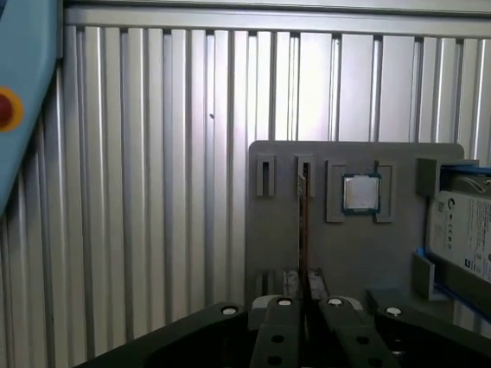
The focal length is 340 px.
the square silver processor aperture needed: 33 millimeters
nearest to cam (the grey holder|the hard drive): The hard drive
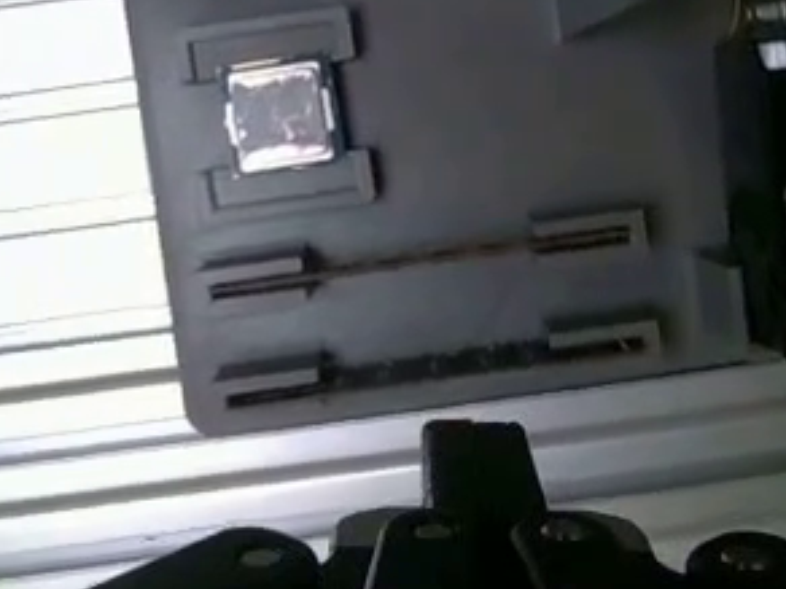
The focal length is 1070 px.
the small square processor chip aperture needed: 37 millimeters
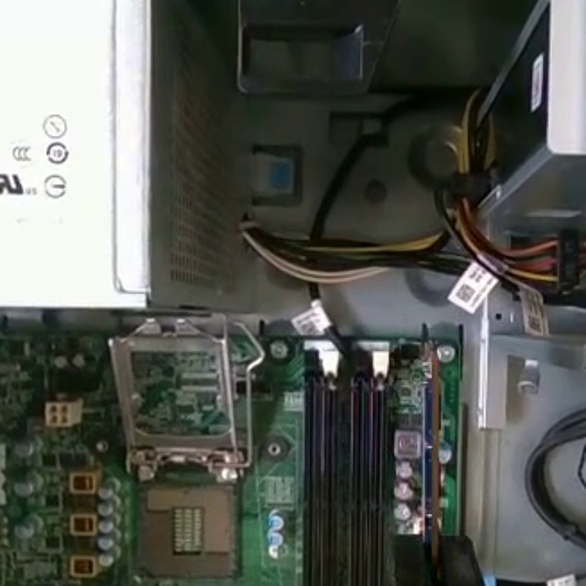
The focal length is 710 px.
the processor socket aperture needed: 42 millimeters
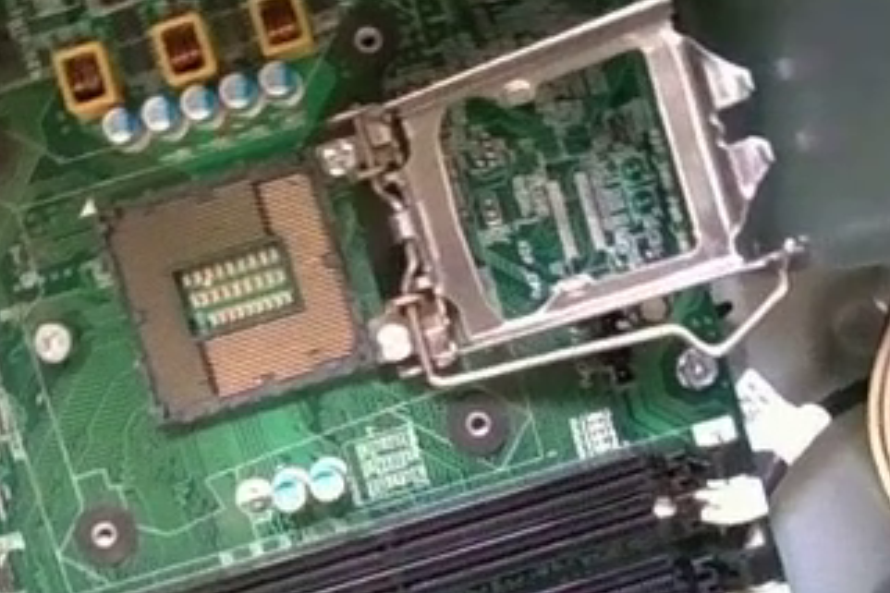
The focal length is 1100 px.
the open CPU socket aperture needed: 39 millimeters
